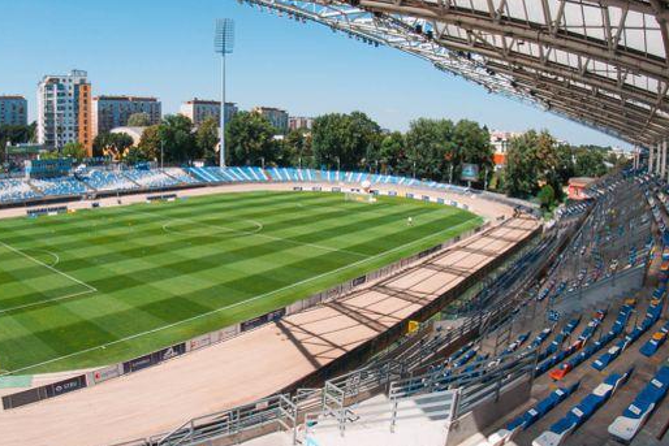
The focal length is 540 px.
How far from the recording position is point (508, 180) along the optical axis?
2884 inches

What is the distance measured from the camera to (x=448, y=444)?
1055 centimetres

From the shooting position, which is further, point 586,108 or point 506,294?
point 586,108

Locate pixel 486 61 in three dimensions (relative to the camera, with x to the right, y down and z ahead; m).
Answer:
(8.76, -9.79, 35.14)

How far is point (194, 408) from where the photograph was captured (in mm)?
17611

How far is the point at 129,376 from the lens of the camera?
19.4 m

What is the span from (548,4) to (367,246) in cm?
2436

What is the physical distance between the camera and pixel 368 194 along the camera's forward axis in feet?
225

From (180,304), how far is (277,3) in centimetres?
1705

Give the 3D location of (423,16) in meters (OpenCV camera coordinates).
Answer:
(3.03, -7.57, 20.75)

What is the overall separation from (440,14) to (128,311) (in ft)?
63.2

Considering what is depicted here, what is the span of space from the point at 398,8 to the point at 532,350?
12.6 metres

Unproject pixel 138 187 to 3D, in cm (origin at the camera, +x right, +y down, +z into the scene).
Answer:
(-2657, -473, 6937)

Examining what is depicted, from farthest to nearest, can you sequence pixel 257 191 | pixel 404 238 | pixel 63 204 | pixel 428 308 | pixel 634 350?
pixel 257 191, pixel 63 204, pixel 404 238, pixel 428 308, pixel 634 350

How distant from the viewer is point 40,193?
197 feet

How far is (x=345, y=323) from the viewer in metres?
25.1

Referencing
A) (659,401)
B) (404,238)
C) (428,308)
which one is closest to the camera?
(659,401)

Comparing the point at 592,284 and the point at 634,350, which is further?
the point at 592,284

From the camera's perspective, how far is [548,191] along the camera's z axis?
63.4 m

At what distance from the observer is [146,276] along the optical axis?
31.8 metres

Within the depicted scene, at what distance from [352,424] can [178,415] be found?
7948 millimetres

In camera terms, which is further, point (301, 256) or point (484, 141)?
point (484, 141)

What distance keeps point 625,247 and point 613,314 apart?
9.42 m
